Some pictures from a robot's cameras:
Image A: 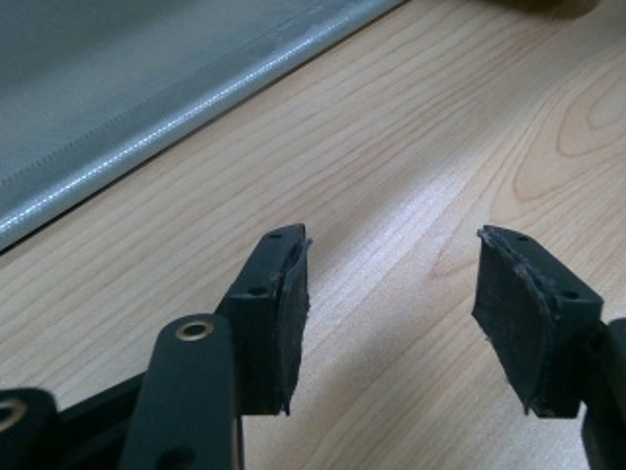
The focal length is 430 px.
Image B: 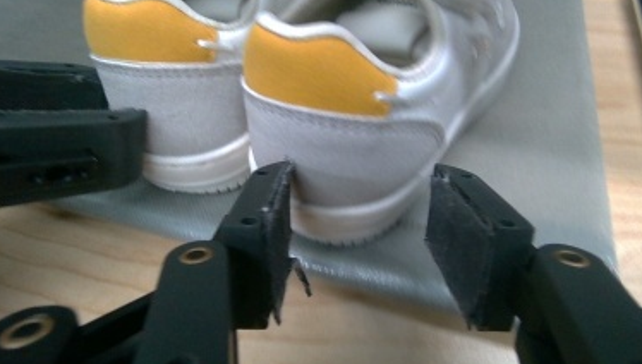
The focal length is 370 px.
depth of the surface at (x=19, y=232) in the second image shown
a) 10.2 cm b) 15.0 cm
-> b
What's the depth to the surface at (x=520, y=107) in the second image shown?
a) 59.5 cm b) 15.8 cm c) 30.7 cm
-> b
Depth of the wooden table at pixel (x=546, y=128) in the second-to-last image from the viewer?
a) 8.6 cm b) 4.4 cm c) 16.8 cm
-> c
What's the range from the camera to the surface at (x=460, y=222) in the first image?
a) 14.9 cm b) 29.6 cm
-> a
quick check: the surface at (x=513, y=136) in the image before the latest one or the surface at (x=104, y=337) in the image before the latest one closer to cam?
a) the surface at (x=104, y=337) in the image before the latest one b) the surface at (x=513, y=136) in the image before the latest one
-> a
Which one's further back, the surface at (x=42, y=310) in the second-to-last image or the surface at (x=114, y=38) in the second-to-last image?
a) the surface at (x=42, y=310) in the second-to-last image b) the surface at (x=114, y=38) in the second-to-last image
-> b
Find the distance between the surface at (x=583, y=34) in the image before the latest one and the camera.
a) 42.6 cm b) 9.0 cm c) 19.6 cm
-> c
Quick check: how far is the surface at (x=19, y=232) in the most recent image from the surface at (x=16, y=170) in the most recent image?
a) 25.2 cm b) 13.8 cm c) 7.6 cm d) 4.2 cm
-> c
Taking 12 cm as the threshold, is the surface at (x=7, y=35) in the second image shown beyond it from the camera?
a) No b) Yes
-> b
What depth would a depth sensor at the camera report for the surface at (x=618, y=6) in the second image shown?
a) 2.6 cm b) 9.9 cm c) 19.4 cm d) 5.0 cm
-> c
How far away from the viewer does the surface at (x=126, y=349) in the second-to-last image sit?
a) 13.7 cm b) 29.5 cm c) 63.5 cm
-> a
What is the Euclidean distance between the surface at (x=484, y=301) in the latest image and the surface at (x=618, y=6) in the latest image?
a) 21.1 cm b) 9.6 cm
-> a
